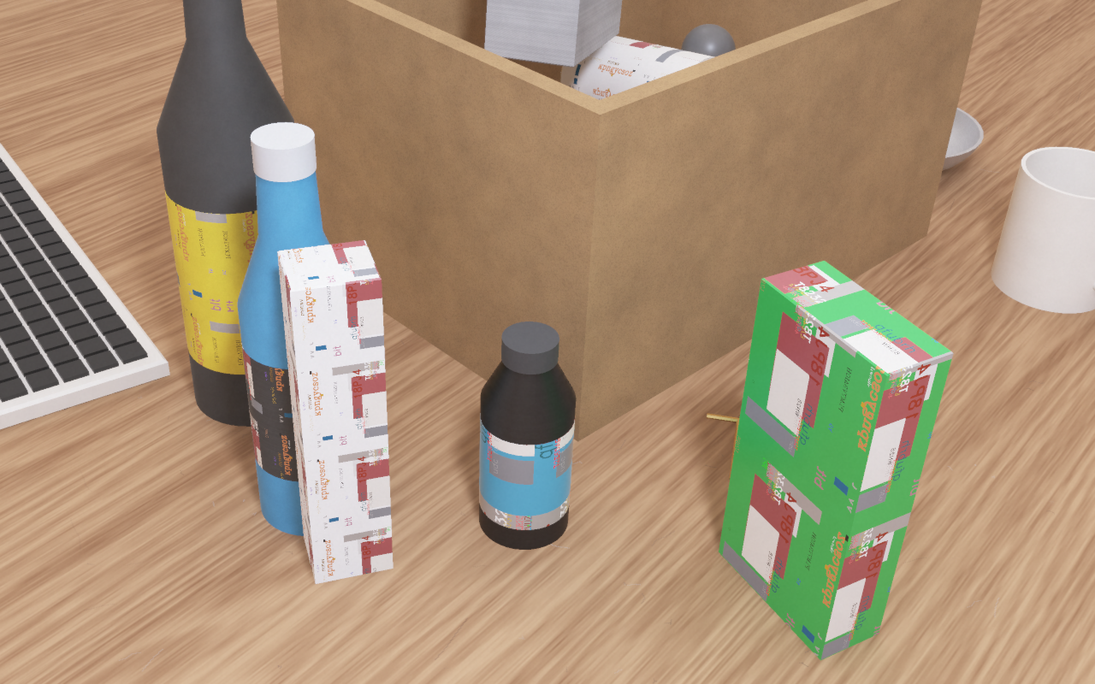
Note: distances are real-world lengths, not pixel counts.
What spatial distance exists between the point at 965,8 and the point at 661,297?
330 millimetres

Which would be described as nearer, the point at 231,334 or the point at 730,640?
the point at 730,640

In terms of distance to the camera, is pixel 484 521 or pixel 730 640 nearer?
pixel 730 640

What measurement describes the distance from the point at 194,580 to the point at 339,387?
153 mm

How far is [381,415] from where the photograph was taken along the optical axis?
2.087 feet

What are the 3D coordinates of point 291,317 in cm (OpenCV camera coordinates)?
(-11.9, -1.1, 59.2)

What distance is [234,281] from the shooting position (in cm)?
73.5

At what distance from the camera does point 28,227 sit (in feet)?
3.12

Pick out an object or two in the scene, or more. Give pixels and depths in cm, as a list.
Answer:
- box (339, 406): 62.5 cm

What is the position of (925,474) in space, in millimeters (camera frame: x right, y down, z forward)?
(231, 81, 782)

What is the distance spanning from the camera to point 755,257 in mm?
852

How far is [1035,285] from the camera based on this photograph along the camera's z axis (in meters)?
0.94

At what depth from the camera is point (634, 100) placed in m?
0.69

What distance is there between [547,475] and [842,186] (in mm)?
344

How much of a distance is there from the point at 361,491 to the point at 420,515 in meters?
0.08

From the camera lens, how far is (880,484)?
59.6cm

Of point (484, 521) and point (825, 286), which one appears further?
point (484, 521)

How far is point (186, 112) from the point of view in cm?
68.8
